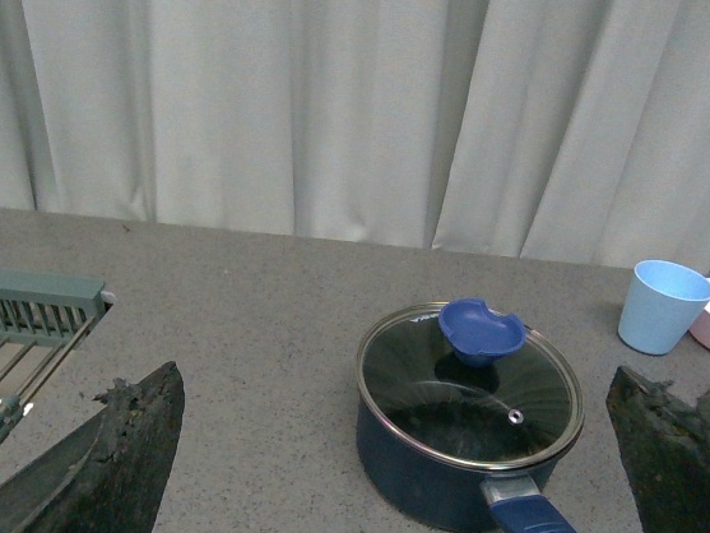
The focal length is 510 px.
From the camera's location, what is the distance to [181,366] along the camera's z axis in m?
0.493

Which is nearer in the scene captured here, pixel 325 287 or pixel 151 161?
pixel 325 287

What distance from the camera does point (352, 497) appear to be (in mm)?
381

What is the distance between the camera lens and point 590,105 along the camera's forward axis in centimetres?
59.3

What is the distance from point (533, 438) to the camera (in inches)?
13.24

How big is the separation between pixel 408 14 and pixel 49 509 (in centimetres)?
59.7

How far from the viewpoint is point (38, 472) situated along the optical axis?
0.067m

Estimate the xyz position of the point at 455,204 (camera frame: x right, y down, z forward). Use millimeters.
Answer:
(132, -81, 677)

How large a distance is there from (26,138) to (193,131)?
0.850 ft

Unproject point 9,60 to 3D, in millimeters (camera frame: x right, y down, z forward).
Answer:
(-448, -267, 657)

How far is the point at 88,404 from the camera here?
444mm

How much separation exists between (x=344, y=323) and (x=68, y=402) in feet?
0.925

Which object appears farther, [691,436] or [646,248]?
[646,248]

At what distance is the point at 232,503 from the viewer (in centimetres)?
36.9

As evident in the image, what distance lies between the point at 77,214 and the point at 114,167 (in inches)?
4.28

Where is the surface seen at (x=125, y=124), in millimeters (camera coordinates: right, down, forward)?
(-307, -190, 679)

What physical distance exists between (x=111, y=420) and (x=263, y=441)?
0.365 m

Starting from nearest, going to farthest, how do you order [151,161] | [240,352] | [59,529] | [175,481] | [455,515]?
[59,529] → [455,515] → [175,481] → [240,352] → [151,161]

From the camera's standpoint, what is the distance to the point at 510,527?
0.927 feet

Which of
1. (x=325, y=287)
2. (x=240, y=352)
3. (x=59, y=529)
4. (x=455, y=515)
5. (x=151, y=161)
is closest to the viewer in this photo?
(x=59, y=529)

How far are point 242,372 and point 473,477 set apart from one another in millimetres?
253

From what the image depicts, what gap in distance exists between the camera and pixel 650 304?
53.5cm

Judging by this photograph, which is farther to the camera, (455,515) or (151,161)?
(151,161)
